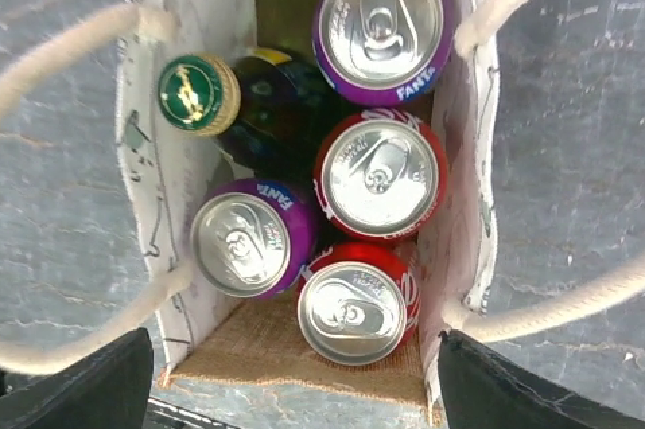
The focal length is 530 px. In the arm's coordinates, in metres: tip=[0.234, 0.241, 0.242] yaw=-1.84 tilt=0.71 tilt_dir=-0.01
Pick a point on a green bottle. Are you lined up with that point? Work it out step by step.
Green bottle: pixel (198, 94)
Spot straight below the gripper: (344, 277)
Gap right in the picture ≈ -0.042 m
Gap up in the picture ≈ 0.076 m
Picture right, in the arm's axes = (cos(yaw), sin(yaw)) = (cos(-1.84), sin(-1.84)) = (-0.266, -0.964)
Picture up, in the arm's axes = (-sin(yaw), cos(yaw)) = (0.964, -0.266)
Move = gap right × picture right + gap up × picture up = -0.042 × (-0.266, -0.964) + 0.076 × (0.964, -0.266) = (0.084, 0.020) m
Target = tip + move = (0.234, 0.241) + (0.084, 0.020) = (0.318, 0.261) m
Distance to move = √(0.084² + 0.020²) = 0.086 m
Lined up (within 0.02 m)? 0.086 ≥ 0.02, so no
